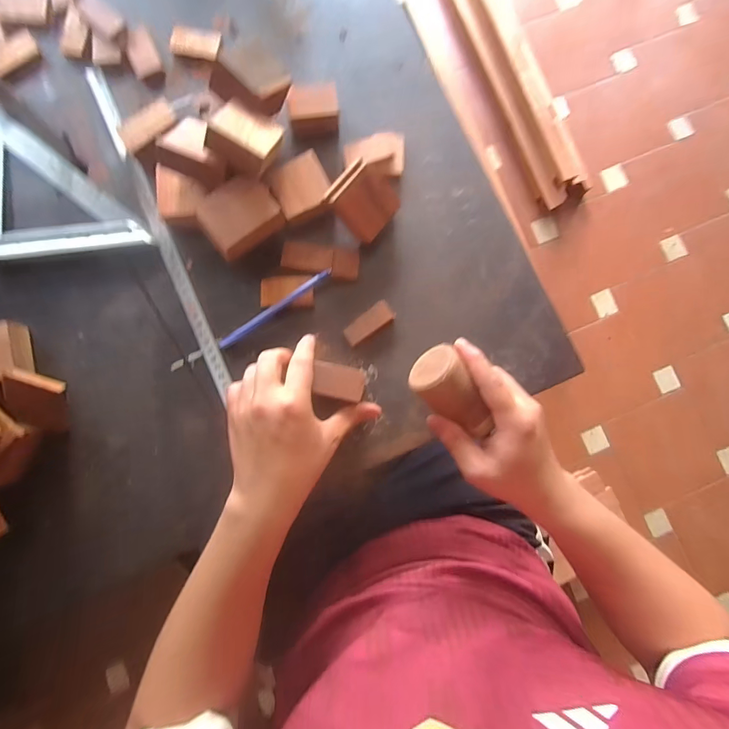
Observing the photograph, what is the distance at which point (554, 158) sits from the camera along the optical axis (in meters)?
1.24

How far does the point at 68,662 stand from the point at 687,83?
2.70 m

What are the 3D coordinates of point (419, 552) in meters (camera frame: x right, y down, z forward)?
(0.064, 0.217, 0.456)

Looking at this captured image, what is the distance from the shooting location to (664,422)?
1.32 meters

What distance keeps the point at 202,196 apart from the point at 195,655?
15.89 inches

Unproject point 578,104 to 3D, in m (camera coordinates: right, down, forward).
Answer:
(0.802, -0.975, 1.484)

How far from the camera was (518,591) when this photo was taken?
0.41 metres

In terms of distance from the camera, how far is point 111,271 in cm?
42.2

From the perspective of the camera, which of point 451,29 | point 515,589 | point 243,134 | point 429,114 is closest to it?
point 243,134

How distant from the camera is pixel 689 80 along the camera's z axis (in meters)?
1.35

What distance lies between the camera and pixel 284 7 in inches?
18.38

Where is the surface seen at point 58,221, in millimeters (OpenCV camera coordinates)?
(-330, -154, 425)

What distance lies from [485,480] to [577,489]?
0.09m

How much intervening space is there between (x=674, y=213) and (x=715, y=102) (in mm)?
409

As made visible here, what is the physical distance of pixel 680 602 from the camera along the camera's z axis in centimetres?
34.0

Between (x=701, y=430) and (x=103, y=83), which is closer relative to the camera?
(x=103, y=83)

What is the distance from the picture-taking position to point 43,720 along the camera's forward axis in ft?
3.70

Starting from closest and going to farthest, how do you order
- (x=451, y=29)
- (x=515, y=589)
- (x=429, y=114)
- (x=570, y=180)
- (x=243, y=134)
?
1. (x=243, y=134)
2. (x=515, y=589)
3. (x=429, y=114)
4. (x=570, y=180)
5. (x=451, y=29)

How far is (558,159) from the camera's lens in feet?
4.08

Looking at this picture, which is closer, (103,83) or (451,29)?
(103,83)

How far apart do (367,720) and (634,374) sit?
1.38 m

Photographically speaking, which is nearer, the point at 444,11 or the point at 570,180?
the point at 570,180

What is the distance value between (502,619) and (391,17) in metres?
0.66
